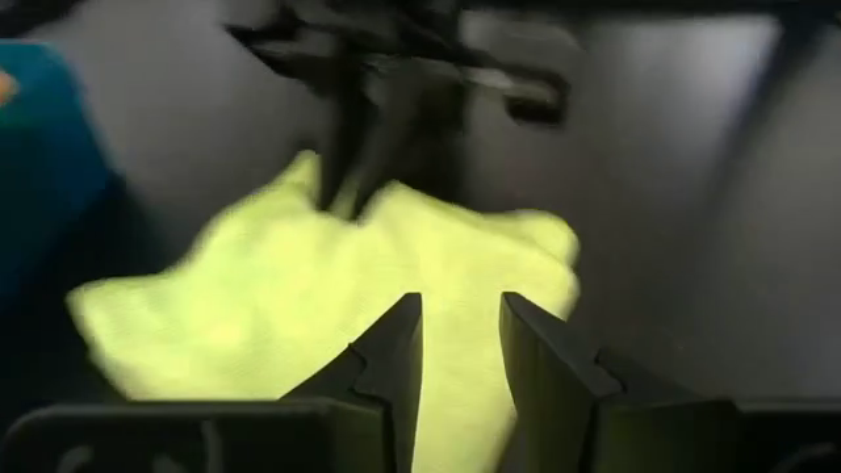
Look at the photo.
the teal bin at (54,170) horizontal side vs hand - left
alignment offset from the gripper's centerline to the lime green towel at (220,329) - left by 9.2cm; down by 3.6cm
the teal bin at (54,170) depth along approach from the fingertips - 11.2cm
